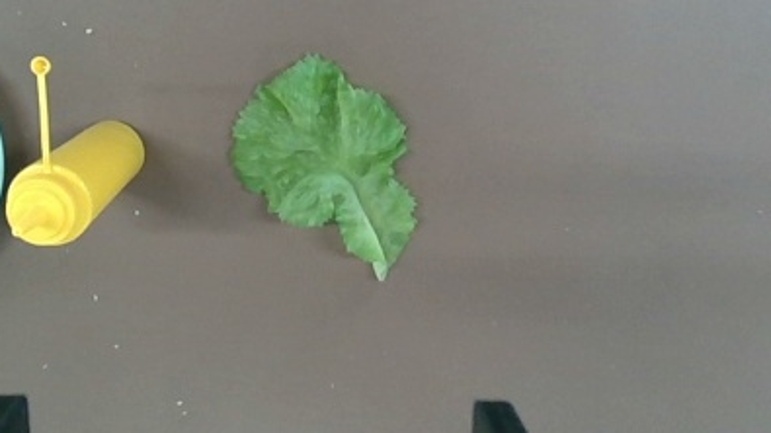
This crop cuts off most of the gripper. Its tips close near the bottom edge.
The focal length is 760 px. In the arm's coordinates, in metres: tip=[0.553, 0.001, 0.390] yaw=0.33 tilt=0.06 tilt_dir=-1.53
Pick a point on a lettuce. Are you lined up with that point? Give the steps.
Lettuce: pixel (317, 141)
Going straight down, the gripper lands at: (295, 136)
Error right in the image ~ 0.015 m
Error up in the image ~ -0.004 m
Image right, in the arm's axes = (cos(yaw), sin(yaw)) = (cos(0.33), sin(0.33)) = (0.946, 0.324)
Image up, in the arm's axes = (-sin(yaw), cos(yaw)) = (-0.324, 0.946)
Move = error right * image right + error up * image up = 0.015 * (0.946, 0.324) + (-0.004) * (-0.324, 0.946) = (0.015, 0.001) m
Target = tip + move = (0.553, 0.001) + (0.015, 0.001) = (0.568, 0.002) m
Distance to move = sqrt(0.015**2 + 0.001**2) = 0.015 m
Lined up (within 0.02 m)? 0.015 < 0.02, so yes
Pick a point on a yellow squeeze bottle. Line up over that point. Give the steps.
Yellow squeeze bottle: pixel (61, 190)
Going straight down, the gripper lands at: (295, 136)
Error right in the image ~ -0.124 m
Error up in the image ~ -0.006 m
Image right, in the arm's axes = (cos(yaw), sin(yaw)) = (cos(0.33), sin(0.33)) = (0.946, 0.324)
Image up, in the arm's axes = (-sin(yaw), cos(yaw)) = (-0.324, 0.946)
Move = error right * image right + error up * image up = -0.124 * (0.946, 0.324) + (-0.006) * (-0.324, 0.946) = (-0.115, -0.046) m
Target = tip + move = (0.553, 0.001) + (-0.115, -0.046) = (0.438, -0.045) m
Distance to move = sqrt((-0.115)**2 + (-0.046)**2) = 0.124 m
Lined up already (within 0.02 m)? 0.124 >= 0.02, so no
